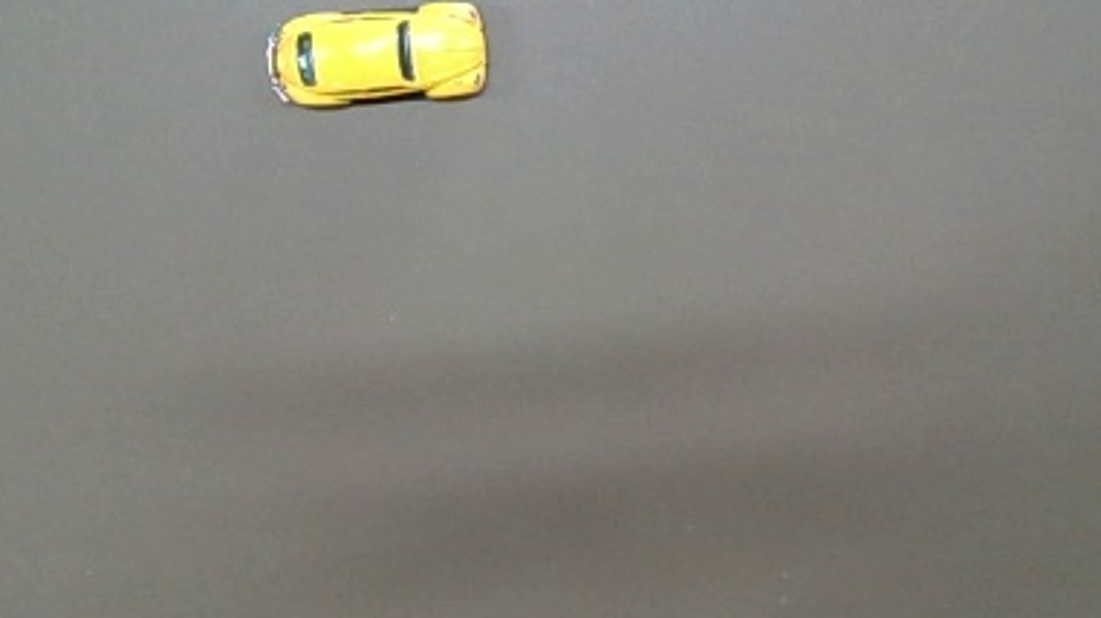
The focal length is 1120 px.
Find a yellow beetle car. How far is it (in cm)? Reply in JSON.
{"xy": [382, 53], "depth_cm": 54.7}
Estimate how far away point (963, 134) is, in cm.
58.6
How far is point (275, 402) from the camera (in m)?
0.61
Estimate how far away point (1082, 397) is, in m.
0.61
